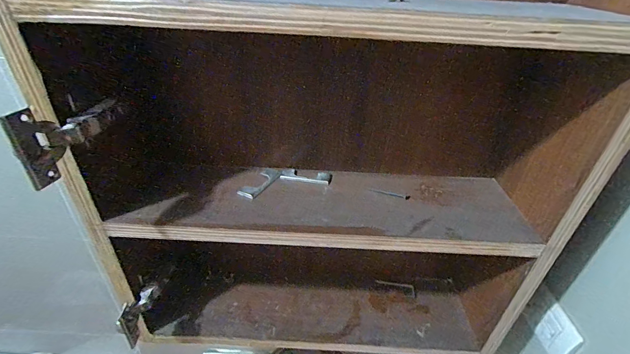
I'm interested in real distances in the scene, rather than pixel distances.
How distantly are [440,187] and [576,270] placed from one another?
202 millimetres

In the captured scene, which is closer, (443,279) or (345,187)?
(345,187)

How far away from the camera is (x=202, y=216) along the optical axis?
358 mm

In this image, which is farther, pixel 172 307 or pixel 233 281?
pixel 233 281

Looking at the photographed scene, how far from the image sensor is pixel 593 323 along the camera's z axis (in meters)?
0.38

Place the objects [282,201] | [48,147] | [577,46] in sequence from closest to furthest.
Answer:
1. [577,46]
2. [48,147]
3. [282,201]

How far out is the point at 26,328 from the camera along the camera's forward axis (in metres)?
0.80

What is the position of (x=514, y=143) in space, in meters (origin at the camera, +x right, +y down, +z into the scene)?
(0.249, -0.041, 0.405)

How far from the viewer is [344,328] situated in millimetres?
476

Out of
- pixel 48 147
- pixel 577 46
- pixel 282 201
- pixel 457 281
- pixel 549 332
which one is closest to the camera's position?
pixel 577 46

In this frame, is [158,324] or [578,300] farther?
[158,324]

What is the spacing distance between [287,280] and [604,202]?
1.449 feet

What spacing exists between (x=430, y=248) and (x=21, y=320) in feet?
3.34

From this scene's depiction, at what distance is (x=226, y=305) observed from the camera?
1.620 feet

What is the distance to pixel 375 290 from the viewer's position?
532 mm

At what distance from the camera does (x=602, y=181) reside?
29.2 centimetres

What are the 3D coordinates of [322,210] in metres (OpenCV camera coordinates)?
(0.009, 0.039, 0.372)

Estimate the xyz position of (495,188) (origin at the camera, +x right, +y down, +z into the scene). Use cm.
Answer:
(23.5, 1.6, 42.2)

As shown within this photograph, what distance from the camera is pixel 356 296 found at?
52.1cm

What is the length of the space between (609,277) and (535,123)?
7.60 inches

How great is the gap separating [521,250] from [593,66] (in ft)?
0.68

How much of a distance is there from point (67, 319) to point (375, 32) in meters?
1.04

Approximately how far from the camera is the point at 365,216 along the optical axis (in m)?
0.36
